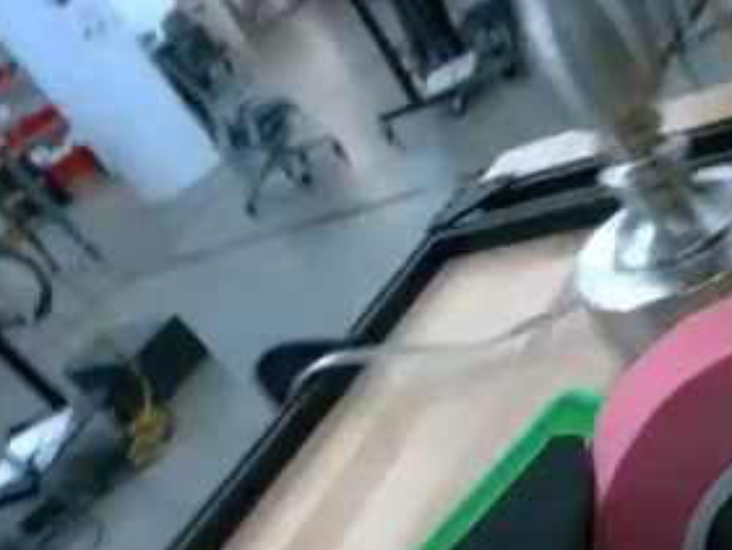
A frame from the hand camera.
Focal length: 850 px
<question>How far off is the point at (550, 209) from whoever took this picture (cm)? No need to be exact.</question>
<answer>58cm</answer>
<question>Please tell me the depth of the point at (352, 428) as seen from the camera. Measure in cm. No need to be exact.</question>
<answer>53cm</answer>
<question>In three-dimensional space, how far apart are the point at (280, 43) and the point at (366, 319) (cm)? No need to be exact.</question>
<answer>433cm</answer>
